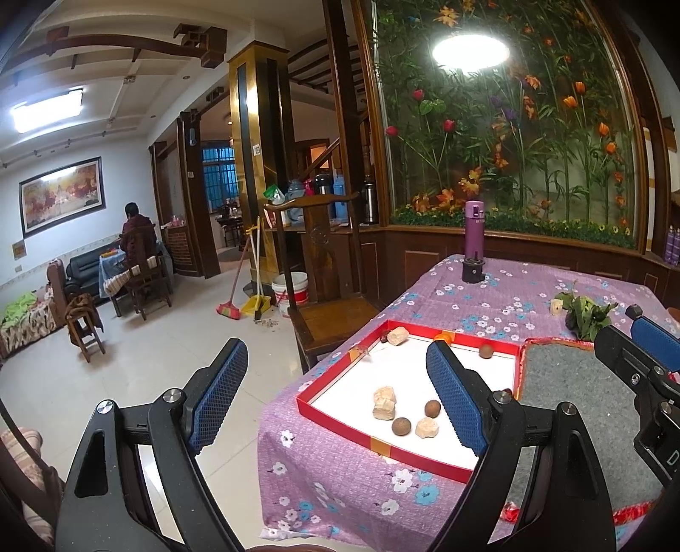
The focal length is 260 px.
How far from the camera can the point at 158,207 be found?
3.719 m

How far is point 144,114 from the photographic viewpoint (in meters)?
2.800

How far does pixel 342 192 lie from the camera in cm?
183.5

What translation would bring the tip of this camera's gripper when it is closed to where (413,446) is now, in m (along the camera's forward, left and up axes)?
(0.114, -0.088, -0.157)

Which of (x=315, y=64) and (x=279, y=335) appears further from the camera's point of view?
(x=315, y=64)

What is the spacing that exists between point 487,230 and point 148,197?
502.7 centimetres

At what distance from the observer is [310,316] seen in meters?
1.172

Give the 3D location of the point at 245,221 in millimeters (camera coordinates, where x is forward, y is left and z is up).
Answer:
(2374, 869, 541)

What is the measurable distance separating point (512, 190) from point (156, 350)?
284.6 cm

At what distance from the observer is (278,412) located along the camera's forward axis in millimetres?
324

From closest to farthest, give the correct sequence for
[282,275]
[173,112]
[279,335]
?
[279,335] → [282,275] → [173,112]

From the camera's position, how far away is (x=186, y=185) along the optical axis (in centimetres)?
308.0

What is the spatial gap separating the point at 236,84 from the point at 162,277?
2.332m

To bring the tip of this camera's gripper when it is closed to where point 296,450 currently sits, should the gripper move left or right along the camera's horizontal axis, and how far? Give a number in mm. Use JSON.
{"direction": "left", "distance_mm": 50}

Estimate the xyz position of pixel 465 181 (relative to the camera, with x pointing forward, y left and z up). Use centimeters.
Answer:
(133.8, -75.9, 56.8)

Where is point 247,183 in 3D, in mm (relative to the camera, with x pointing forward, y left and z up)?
(2182, 804, 857)

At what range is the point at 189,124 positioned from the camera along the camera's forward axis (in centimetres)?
282.7

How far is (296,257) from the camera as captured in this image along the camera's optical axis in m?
2.393

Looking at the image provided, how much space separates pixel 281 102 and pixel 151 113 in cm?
285.8

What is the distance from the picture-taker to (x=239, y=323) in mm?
2155

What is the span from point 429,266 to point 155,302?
10.123ft

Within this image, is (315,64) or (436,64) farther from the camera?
(315,64)

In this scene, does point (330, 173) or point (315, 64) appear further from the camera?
point (315, 64)

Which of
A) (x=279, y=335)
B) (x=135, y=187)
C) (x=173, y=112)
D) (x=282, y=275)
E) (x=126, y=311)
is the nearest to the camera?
(x=279, y=335)

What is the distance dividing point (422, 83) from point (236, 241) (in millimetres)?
4400

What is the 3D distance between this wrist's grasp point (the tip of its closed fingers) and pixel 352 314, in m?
1.027

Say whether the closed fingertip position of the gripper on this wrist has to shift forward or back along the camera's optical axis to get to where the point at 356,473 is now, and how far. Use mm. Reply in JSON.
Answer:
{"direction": "forward", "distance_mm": 99}
